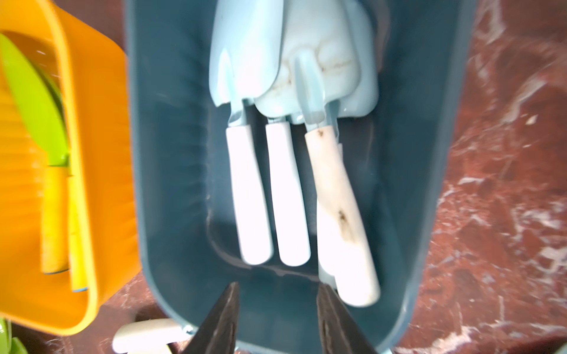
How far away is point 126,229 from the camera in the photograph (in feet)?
0.582

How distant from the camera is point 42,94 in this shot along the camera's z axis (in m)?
0.187

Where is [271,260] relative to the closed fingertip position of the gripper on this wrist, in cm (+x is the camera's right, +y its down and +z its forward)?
(-0.7, 2.1, 8.8)

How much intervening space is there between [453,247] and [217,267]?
0.638 ft

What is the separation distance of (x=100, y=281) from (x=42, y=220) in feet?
0.377

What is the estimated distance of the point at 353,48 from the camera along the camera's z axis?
12.4 cm

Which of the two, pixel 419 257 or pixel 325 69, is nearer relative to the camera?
pixel 419 257

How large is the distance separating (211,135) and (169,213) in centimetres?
7.0

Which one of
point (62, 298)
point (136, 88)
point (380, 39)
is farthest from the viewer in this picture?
point (62, 298)

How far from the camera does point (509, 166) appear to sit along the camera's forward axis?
14.0 centimetres

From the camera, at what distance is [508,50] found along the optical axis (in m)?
0.130

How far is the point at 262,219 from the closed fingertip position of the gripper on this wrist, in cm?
6.0

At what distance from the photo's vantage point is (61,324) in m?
0.168

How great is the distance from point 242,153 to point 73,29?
0.139 m

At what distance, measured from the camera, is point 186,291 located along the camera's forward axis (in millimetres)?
148

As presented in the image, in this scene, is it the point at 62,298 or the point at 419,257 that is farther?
the point at 62,298

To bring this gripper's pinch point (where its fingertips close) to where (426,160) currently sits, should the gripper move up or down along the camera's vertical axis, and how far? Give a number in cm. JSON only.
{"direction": "up", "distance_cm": 5.8}

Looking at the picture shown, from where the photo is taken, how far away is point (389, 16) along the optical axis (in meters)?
0.135

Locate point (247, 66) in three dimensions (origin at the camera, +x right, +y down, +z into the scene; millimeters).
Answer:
(-19, -64, 123)

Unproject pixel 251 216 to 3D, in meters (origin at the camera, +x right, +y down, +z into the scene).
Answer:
(-0.020, 0.027, 0.148)

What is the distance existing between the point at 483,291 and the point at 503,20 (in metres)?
0.180

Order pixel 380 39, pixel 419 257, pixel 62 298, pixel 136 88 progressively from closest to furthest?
pixel 419 257
pixel 136 88
pixel 380 39
pixel 62 298

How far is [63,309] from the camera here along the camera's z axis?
0.591 ft

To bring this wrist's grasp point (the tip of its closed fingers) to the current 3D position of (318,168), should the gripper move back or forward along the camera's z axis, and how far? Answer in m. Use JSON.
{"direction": "forward", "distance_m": 0.027}

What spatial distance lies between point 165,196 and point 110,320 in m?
0.227

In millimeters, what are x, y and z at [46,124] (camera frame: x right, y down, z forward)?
(-237, -50, 203)
